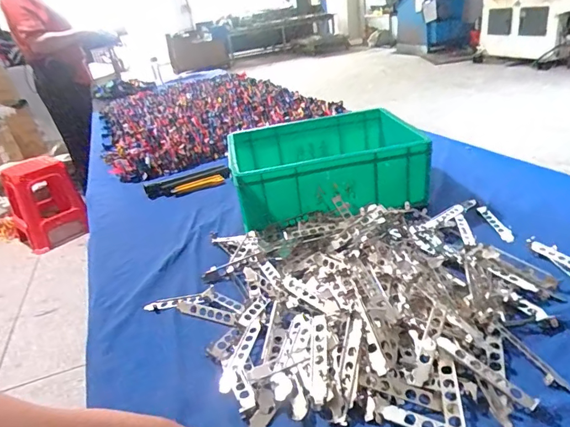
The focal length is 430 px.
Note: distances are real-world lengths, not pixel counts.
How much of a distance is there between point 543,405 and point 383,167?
0.520 metres

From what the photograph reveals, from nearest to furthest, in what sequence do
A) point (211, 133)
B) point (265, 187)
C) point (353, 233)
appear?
point (353, 233) < point (265, 187) < point (211, 133)

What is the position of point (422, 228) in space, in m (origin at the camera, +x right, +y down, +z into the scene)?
(0.250, 0.027, 0.782)

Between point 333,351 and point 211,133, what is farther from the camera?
point 211,133

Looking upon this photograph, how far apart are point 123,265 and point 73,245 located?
200.1 cm

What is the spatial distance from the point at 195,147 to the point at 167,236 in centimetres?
55.6

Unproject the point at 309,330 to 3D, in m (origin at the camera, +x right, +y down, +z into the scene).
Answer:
(0.033, 0.157, 0.580)

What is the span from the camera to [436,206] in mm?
931

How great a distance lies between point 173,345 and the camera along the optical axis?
0.635 m

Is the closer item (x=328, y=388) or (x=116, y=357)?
(x=328, y=388)

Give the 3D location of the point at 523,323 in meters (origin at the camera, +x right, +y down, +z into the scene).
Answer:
(0.320, 0.147, 0.578)

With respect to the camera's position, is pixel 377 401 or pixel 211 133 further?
pixel 211 133

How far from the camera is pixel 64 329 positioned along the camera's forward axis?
80.13 inches

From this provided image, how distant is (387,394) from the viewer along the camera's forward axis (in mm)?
496

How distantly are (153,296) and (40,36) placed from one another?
2.100 metres

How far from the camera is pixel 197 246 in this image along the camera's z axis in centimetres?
89.2

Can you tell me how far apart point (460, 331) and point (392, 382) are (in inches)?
4.61

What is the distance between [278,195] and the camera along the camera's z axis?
34.48 inches

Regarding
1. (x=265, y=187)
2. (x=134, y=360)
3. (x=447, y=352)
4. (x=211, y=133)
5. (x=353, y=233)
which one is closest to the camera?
(x=447, y=352)

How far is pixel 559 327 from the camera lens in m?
0.566

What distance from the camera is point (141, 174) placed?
132.2cm

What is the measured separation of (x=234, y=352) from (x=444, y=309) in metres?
0.290

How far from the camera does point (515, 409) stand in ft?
1.529
